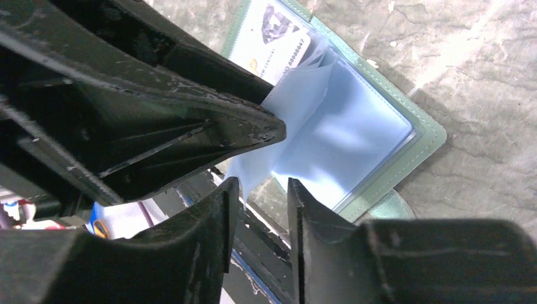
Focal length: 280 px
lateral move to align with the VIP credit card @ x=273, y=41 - right by 0.2 inches
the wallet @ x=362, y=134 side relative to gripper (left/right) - right
